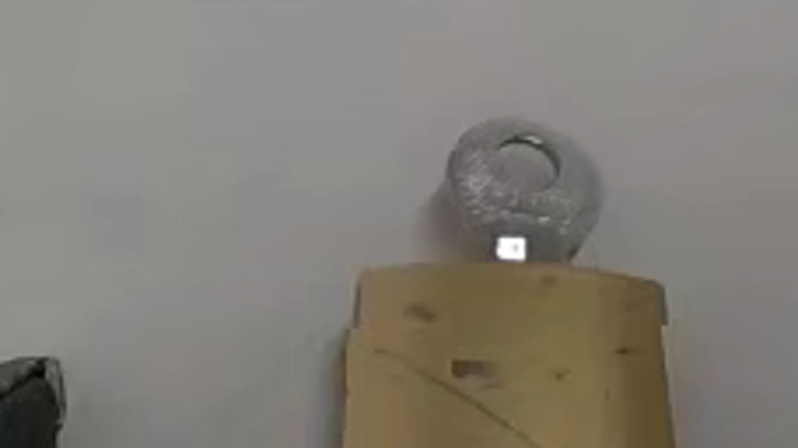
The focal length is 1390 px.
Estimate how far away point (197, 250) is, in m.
0.112
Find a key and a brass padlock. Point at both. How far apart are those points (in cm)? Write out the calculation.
Key: pixel (519, 183), depth ≈ 11.1 cm
Brass padlock: pixel (512, 439), depth ≈ 9.4 cm
Difference in the image plane ≈ 1.9 cm
Depth difference = 11.1 − 9.4 = 1.7 cm
Total distance = √(difference in the image plane² + depth difference²) = √(1.9² + 1.7²) = 2.5 cm
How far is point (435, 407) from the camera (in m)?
0.096
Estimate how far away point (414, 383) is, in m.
0.097
